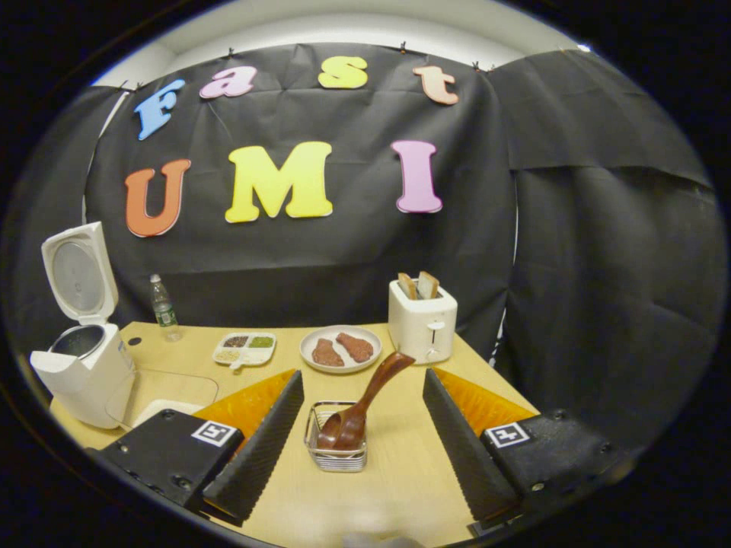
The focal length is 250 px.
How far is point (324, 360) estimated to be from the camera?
503mm

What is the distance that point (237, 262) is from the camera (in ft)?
2.331

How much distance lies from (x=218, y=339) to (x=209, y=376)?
198 mm

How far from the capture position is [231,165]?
0.648m

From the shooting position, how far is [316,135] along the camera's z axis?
27.60 inches

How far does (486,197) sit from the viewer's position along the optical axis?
0.820m

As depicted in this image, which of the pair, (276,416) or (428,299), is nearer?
(276,416)

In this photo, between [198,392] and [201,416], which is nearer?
[201,416]

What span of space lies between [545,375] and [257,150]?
139.8 cm

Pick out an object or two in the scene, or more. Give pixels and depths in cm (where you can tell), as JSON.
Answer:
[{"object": "plate", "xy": [341, 348], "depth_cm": 56.4}, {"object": "wooden spoon", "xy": [362, 403], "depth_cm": 25.8}, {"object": "white toaster", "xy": [422, 324], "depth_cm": 46.9}, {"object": "wire chopstick holder", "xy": [336, 449]}, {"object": "small water bottle", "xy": [164, 308]}]

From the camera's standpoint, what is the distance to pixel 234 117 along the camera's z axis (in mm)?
604

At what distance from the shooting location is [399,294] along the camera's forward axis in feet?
1.764

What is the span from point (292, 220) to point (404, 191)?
1.257 ft

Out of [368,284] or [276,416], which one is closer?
[276,416]

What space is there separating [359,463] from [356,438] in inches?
1.94

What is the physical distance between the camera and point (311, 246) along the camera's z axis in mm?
754

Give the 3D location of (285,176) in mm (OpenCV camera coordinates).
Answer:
(-260, -359, 707)

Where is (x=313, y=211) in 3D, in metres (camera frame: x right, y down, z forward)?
(-0.165, -0.227, 0.742)
